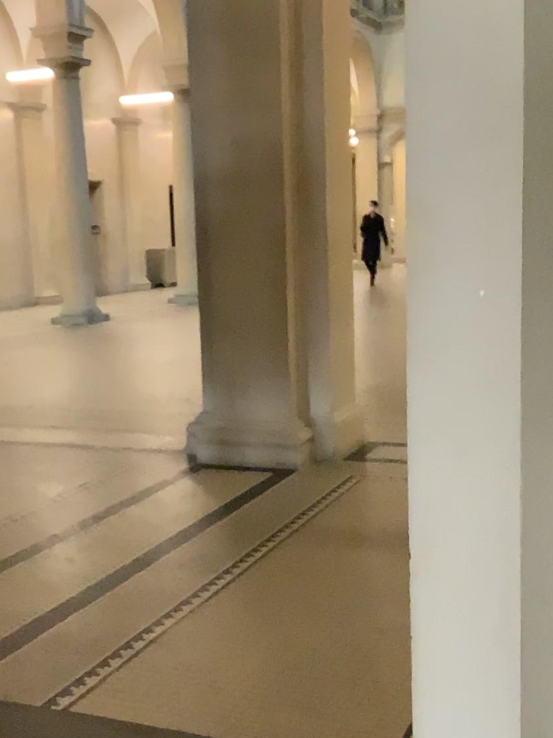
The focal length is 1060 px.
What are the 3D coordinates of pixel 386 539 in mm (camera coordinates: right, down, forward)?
(500, 780, 4852)

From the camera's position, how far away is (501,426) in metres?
1.57

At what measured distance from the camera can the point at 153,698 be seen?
3300mm

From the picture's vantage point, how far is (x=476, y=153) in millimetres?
1509

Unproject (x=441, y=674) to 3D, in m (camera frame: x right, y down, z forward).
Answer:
(0.25, 0.47, 1.65)

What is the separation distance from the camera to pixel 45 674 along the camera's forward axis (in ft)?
11.5

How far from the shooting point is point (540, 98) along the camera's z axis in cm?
141

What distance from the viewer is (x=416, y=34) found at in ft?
5.12

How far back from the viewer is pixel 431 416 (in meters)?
1.59

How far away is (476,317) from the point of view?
5.09ft

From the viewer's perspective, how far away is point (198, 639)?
3762 millimetres
